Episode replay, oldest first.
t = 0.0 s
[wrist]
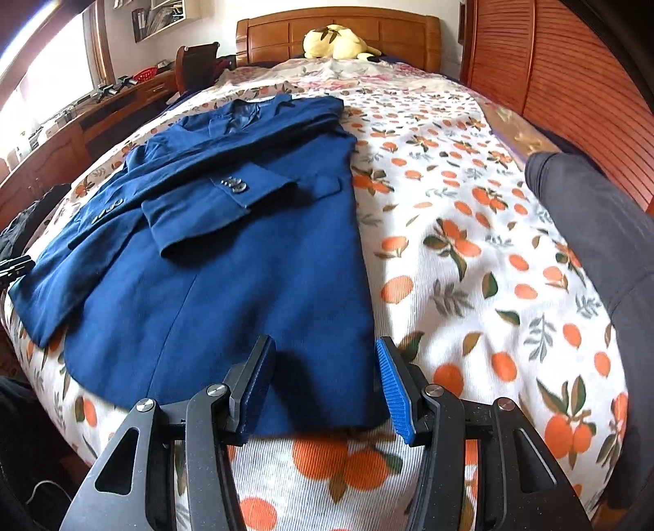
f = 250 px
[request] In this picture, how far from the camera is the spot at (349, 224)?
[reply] 18.1 centimeters.
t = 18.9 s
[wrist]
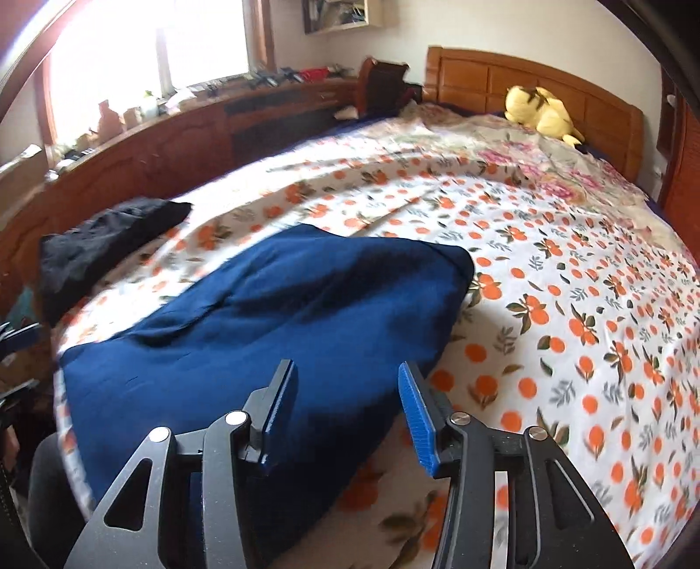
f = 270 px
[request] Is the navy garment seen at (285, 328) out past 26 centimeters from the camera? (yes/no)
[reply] No.
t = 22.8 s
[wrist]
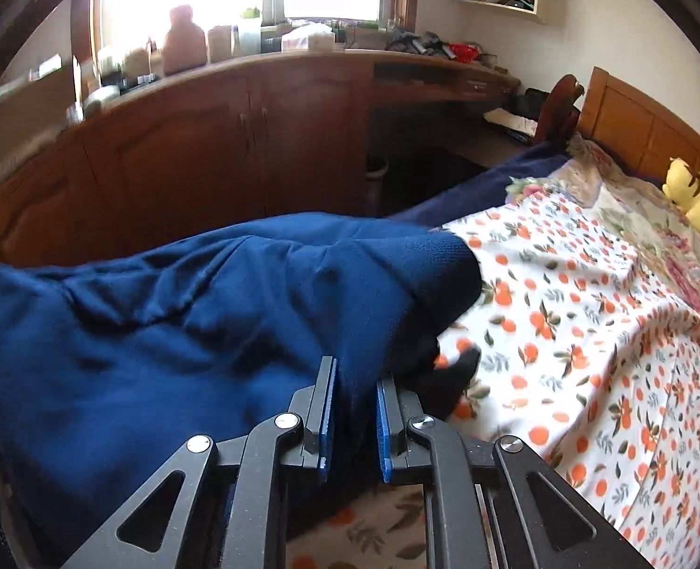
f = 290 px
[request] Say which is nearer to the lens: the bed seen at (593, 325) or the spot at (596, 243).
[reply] The bed seen at (593, 325).
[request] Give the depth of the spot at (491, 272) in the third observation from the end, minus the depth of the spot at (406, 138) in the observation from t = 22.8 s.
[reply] -75.2 centimeters.
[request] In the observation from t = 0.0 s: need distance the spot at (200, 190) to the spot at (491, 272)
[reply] 27.9 centimeters.
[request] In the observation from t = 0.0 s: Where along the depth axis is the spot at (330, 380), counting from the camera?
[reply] 11.3 centimeters.
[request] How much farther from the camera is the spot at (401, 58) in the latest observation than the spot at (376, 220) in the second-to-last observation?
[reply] 37.7 centimeters.
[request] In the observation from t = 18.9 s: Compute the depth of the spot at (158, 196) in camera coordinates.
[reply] 80.9 centimeters.
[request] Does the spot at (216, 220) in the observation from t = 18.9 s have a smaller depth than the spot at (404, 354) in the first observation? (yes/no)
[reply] No.
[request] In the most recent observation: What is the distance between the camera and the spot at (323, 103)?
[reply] 67.1 centimeters.
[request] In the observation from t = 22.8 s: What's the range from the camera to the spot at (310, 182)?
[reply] 81.3 centimeters.
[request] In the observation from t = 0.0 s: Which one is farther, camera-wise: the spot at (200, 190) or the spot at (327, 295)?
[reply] The spot at (200, 190).
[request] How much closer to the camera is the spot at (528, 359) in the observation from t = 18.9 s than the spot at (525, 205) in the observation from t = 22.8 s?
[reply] 21.9 centimeters.
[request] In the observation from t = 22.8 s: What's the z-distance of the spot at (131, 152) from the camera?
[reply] 43.3 centimeters.
